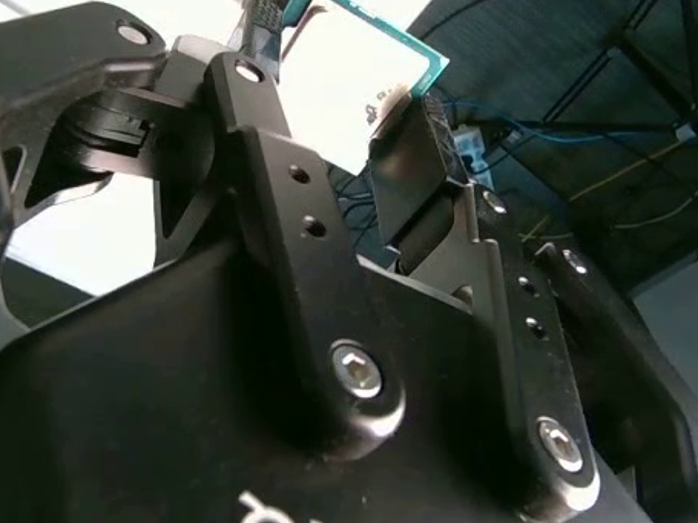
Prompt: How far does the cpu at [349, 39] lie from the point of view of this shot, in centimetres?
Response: approx. 14.2 cm

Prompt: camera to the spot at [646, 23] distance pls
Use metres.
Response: approx. 1.280 m

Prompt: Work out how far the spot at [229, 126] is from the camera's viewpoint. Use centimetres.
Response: approx. 9.6 cm

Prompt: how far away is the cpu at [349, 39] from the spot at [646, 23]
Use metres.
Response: approx. 1.367 m

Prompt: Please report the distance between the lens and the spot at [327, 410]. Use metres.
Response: approx. 0.065 m

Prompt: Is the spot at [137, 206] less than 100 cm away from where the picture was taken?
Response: yes

